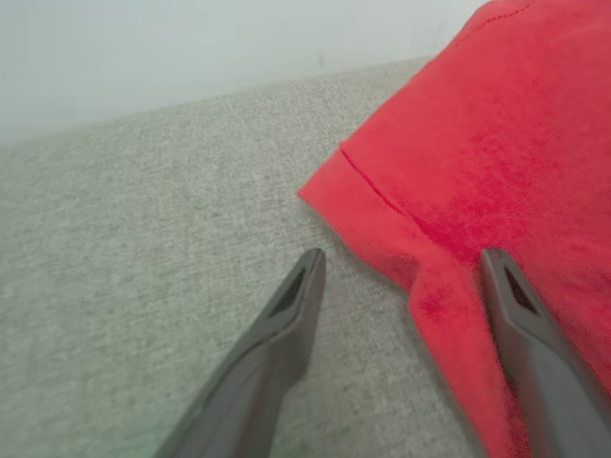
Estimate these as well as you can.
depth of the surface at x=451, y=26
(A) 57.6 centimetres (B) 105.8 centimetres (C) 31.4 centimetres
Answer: (C)
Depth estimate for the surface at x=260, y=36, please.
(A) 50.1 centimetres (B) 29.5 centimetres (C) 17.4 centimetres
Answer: (B)
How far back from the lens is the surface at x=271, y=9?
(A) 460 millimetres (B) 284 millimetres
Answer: (B)
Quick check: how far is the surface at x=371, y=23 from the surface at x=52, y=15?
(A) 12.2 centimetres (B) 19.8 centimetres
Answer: (B)
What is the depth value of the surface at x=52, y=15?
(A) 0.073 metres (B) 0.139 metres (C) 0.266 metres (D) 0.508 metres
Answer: (C)
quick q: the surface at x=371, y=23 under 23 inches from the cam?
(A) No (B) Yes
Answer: (B)
